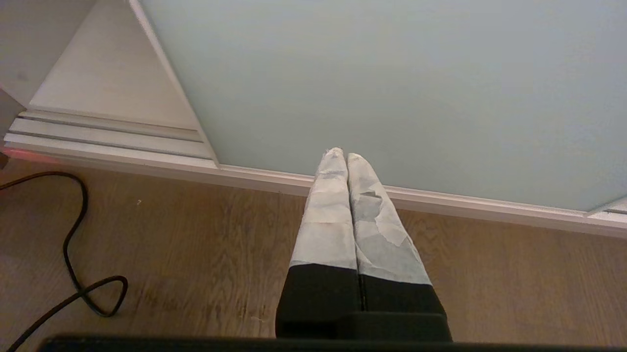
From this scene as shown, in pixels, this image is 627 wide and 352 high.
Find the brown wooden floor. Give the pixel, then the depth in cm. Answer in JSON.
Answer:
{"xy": [196, 254], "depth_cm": 68.8}

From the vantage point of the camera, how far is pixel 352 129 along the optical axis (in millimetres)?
553

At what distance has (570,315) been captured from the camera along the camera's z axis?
2.199 feet

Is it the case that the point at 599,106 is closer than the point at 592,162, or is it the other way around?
the point at 599,106

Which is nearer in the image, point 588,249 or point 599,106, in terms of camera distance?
point 599,106

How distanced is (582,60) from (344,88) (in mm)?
294

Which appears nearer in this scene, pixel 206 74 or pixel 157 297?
pixel 206 74

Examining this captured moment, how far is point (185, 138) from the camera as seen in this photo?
74.8cm

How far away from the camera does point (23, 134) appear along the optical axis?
73.7cm

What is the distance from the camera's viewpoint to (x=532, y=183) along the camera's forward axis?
65.3cm

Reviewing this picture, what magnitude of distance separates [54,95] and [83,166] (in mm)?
196

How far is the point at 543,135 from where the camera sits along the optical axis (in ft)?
1.684

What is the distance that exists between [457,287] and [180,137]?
718mm

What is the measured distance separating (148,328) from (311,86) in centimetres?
56.5

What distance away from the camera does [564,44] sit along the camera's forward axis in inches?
14.34

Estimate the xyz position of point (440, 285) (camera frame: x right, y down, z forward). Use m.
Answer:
(0.272, 0.237, 0.687)

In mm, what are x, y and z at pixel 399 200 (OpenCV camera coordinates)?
(200, 55, 748)

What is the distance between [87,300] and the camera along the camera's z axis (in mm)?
634
